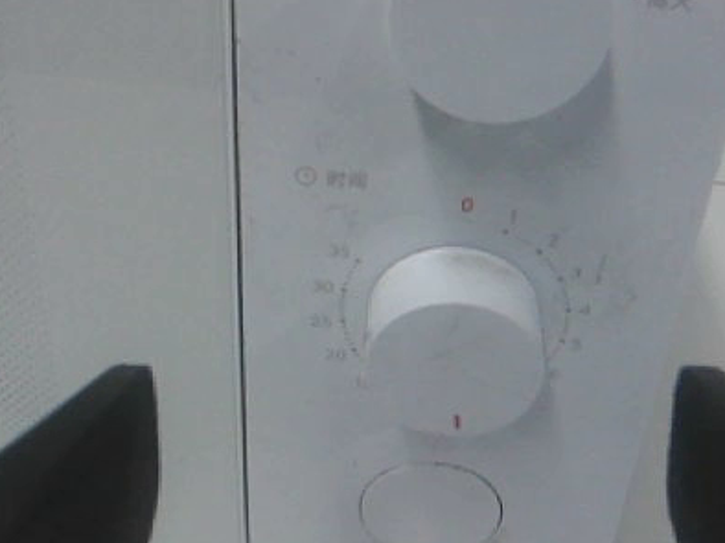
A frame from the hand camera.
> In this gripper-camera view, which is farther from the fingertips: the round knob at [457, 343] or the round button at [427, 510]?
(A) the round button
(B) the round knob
A
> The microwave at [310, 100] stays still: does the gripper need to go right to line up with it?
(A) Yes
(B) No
B
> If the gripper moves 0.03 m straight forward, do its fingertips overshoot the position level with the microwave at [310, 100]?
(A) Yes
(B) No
B
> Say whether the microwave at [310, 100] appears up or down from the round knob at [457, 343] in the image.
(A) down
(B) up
B
